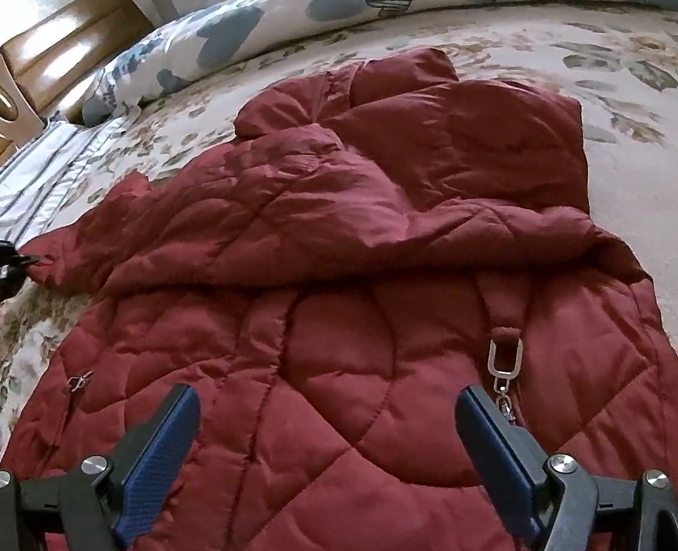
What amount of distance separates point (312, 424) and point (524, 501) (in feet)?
0.371

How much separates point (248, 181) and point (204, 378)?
14.1 cm

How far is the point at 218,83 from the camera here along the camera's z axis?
71.6cm

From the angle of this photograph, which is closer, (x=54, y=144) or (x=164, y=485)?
(x=164, y=485)

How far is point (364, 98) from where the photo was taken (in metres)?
0.334

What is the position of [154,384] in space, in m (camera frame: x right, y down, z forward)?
(-0.115, 0.068, 0.205)

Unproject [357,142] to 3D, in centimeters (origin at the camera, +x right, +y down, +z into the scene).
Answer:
(1.4, -9.8, 26.2)

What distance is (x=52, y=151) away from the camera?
806 mm

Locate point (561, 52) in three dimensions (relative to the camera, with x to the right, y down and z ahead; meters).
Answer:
(0.300, -0.298, 0.364)

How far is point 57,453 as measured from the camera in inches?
7.42

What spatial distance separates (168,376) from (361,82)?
31.6 centimetres

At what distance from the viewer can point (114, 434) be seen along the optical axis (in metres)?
0.185

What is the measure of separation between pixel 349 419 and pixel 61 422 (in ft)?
0.738

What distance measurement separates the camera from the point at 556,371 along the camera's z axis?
140mm

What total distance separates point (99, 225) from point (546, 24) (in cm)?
69.8

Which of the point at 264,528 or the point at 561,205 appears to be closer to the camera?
the point at 264,528

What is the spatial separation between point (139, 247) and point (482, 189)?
10.60 inches

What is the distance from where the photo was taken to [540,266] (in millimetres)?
177

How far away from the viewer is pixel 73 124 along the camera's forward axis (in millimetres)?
932

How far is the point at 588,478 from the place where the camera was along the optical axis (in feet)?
0.203

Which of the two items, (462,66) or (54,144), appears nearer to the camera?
(462,66)

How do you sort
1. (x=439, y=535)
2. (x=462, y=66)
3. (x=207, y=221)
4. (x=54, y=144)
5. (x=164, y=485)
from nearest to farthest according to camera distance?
(x=164, y=485) < (x=439, y=535) < (x=207, y=221) < (x=462, y=66) < (x=54, y=144)

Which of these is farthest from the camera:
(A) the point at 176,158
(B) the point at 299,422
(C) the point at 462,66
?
(A) the point at 176,158
